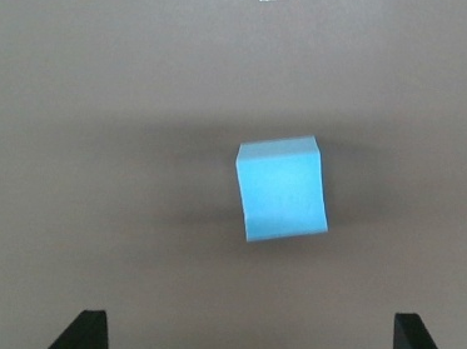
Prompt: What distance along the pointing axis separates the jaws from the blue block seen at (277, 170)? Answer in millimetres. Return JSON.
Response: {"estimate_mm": 187}

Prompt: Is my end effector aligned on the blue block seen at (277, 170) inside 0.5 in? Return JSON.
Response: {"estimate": false}

